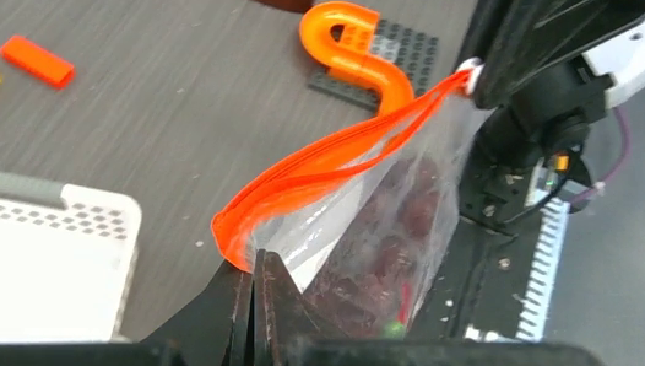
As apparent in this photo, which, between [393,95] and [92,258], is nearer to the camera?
[92,258]

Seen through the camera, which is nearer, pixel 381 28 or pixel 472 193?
pixel 472 193

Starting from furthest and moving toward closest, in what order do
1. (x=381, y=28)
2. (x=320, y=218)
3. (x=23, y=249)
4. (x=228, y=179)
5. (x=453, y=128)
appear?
(x=381, y=28) → (x=228, y=179) → (x=23, y=249) → (x=453, y=128) → (x=320, y=218)

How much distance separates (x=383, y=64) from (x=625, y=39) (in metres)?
0.22

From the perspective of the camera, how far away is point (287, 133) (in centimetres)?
56.4

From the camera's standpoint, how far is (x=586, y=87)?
470mm

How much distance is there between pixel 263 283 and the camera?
111mm

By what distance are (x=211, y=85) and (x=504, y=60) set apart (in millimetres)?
399

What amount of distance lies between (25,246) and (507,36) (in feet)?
1.39

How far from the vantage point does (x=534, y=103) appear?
0.49 metres

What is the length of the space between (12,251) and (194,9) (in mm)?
339

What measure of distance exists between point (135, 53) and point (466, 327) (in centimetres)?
44.2

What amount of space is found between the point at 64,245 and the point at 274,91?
0.27 m

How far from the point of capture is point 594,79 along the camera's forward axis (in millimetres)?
469

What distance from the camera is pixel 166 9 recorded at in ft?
1.98

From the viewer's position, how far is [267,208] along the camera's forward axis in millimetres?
155

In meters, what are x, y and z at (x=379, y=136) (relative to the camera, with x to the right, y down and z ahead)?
(0.020, -0.017, 0.199)

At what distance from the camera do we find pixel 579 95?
1.548 feet

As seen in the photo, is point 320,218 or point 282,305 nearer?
point 282,305

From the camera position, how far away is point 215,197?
514mm

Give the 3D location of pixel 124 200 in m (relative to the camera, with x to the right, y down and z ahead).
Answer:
(-0.156, 0.014, 0.403)

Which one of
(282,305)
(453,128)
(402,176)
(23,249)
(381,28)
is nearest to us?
(282,305)

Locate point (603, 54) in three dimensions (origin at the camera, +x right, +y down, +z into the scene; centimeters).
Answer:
(23.1, -10.6, 46.8)
